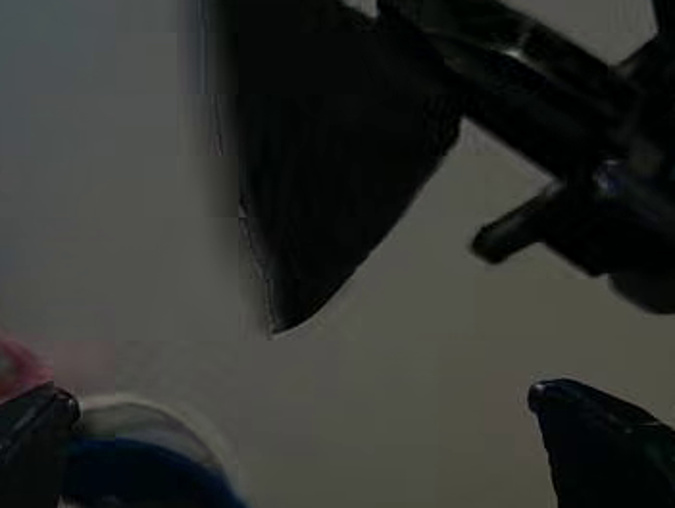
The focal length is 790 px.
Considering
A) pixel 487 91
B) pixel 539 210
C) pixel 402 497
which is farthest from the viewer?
pixel 402 497

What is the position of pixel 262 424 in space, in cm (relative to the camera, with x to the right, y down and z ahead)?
(-8.8, 19.7, 89.4)

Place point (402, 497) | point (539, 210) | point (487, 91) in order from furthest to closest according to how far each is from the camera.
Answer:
point (402, 497) → point (539, 210) → point (487, 91)

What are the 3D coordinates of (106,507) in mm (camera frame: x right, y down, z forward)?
(-262, 287, 848)

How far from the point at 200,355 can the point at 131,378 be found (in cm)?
9.8

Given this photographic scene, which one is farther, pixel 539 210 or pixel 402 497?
pixel 402 497

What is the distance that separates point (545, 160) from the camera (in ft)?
0.755

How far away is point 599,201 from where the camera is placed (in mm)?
229

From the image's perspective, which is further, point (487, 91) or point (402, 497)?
point (402, 497)

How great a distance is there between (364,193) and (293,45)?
0.047m

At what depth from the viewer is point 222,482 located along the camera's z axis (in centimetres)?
88.5

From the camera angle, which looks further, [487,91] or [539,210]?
[539,210]

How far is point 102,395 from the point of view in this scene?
3.066 ft

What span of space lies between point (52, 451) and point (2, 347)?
0.817m

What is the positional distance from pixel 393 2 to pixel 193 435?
2.635 ft

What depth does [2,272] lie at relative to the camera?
0.947 m

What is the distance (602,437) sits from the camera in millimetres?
96

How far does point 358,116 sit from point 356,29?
18mm

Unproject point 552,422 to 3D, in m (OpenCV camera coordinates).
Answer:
(0.030, 0.024, 0.112)

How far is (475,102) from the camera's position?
18.3cm

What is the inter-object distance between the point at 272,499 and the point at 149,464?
151 mm

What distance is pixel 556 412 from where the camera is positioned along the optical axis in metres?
0.110

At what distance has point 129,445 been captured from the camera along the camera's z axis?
0.858 metres
